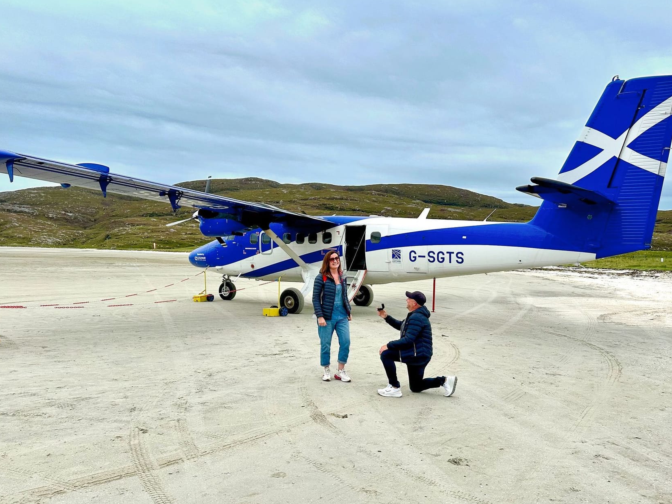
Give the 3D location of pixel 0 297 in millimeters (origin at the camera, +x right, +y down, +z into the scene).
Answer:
(-12533, 1707, 17416)

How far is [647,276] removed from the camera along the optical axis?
31.1 metres

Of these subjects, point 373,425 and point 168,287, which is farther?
point 168,287

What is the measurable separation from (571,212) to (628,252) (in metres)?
1.63

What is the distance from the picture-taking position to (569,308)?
17.0 metres

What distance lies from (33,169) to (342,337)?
844 centimetres

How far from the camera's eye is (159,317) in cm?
1407

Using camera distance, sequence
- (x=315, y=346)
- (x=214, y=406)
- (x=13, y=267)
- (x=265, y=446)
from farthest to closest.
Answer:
1. (x=13, y=267)
2. (x=315, y=346)
3. (x=214, y=406)
4. (x=265, y=446)

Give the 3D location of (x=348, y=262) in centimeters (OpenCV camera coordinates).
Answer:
(40, 37, 1574)

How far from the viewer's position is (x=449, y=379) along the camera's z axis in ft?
22.2

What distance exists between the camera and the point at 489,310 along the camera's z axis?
657 inches

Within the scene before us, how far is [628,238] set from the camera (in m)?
11.4

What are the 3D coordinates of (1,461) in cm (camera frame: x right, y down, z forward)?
(-327, 205, 456)

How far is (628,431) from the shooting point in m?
5.64

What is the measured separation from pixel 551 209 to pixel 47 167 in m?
12.4

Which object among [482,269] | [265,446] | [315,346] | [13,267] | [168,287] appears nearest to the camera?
[265,446]

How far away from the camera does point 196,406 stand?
248 inches

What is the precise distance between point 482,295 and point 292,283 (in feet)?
33.2

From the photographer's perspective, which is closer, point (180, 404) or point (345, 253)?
point (180, 404)

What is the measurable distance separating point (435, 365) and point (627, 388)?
304 centimetres

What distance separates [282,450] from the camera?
4.97 m

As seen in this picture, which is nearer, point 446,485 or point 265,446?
point 446,485

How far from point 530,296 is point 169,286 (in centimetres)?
1744
